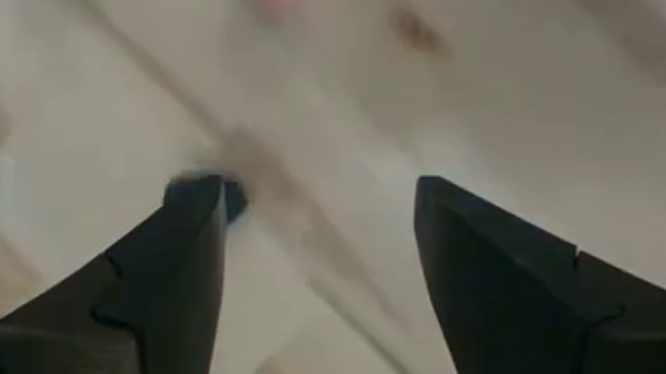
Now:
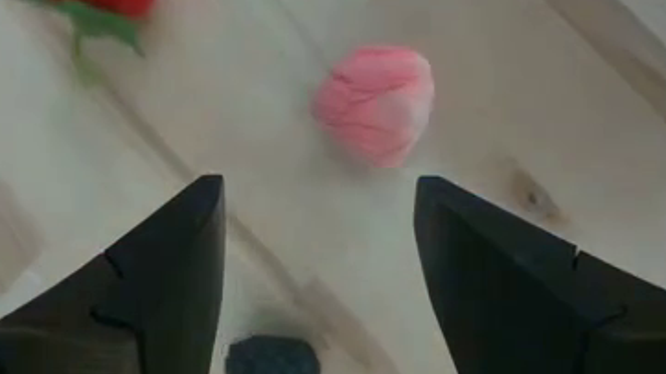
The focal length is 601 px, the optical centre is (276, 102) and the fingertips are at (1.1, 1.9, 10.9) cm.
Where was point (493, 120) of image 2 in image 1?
out of view
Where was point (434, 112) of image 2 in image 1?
out of view
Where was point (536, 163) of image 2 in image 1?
out of view
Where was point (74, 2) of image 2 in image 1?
out of view
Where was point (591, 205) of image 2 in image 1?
[468, 26]
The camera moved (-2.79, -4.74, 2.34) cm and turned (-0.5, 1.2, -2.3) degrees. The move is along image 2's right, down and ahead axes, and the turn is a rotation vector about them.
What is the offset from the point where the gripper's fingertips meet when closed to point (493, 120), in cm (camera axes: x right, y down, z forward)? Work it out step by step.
Same point in image 1: out of view, so can't triangulate
Depth: about 15.7 cm
Right of the camera = (x - centre x) * depth / focal length = (493 - 276) * 15.7 / 601 = 5.7 cm
Down from the camera = (y - centre y) * depth / focal length = (120 - 102) * 15.7 / 601 = 0.5 cm
From the fingertips = (right, down, depth) - fingertips = (5.7, 0.5, 15.7) - (1.1, 1.9, 10.9) = (4.6, -1.4, 4.8) cm
Is that point where the fingertips would close? no
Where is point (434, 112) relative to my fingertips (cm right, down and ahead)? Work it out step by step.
Same point in image 1: out of view, so can't triangulate
Depth: about 16.1 cm
Right of the camera = (x - centre x) * depth / focal length = (434 - 276) * 16.1 / 601 = 4.2 cm
Down from the camera = (y - centre y) * depth / focal length = (112 - 102) * 16.1 / 601 = 0.3 cm
From the fingertips = (right, down, depth) - fingertips = (4.2, 0.3, 16.1) - (1.1, 1.9, 10.9) = (3.1, -1.6, 5.2) cm
Is that point where the fingertips would close? no
